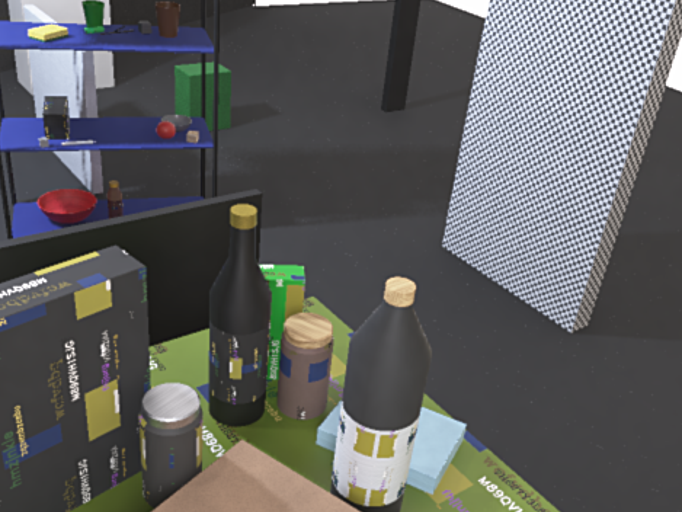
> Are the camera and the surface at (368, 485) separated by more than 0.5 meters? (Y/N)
Y.
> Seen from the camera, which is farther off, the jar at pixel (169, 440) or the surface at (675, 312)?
The surface at (675, 312).
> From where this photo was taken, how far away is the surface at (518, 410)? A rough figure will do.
2.1 meters.
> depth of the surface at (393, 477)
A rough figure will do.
0.9 meters.
